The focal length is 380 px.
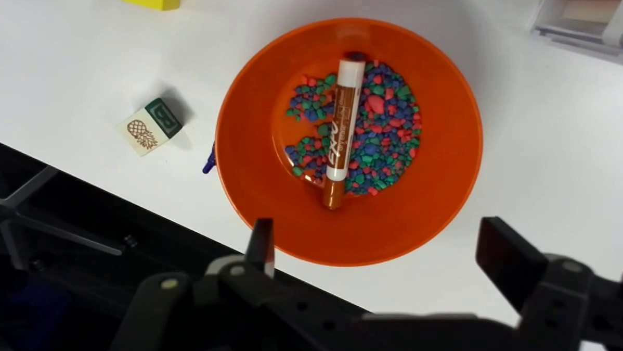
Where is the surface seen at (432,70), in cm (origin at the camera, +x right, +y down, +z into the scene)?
(7.5, -6.5, 23.9)

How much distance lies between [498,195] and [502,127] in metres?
0.063

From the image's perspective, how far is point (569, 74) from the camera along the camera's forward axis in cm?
28.1

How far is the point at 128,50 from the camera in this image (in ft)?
0.961

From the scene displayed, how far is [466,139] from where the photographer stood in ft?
0.822

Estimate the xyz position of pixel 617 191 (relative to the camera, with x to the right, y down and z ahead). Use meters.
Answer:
(0.253, 0.014, 0.319)

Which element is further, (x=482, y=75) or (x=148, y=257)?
(x=148, y=257)

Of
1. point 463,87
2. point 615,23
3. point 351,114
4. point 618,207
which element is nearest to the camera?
point 615,23

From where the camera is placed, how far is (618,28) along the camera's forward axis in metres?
0.179

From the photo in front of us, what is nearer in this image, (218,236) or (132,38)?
(132,38)

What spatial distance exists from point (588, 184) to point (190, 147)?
1.102 ft

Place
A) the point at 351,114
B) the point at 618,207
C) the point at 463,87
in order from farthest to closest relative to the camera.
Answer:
1. the point at 618,207
2. the point at 351,114
3. the point at 463,87

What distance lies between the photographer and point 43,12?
0.282 metres

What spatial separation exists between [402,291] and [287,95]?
0.231m

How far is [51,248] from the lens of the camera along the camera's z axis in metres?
1.299

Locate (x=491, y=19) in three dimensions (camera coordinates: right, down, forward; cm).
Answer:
(12.5, -10.9, 26.8)

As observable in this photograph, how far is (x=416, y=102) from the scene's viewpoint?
293 mm

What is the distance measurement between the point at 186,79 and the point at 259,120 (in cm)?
6.8

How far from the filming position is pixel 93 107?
315 mm

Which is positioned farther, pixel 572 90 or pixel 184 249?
pixel 184 249

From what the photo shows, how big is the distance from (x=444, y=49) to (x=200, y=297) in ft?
0.815

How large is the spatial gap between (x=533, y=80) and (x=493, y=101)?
0.030 meters

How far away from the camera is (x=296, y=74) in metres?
0.289
